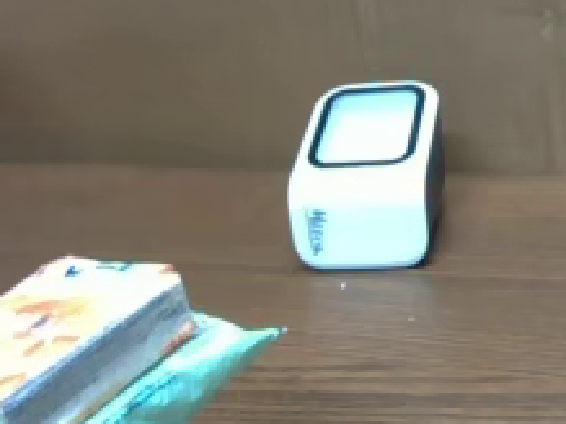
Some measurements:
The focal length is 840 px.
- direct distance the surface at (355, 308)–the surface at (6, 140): 55 cm
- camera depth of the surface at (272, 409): 43 cm
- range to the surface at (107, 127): 85 cm
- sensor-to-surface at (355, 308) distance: 50 cm
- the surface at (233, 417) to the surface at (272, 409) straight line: 2 cm
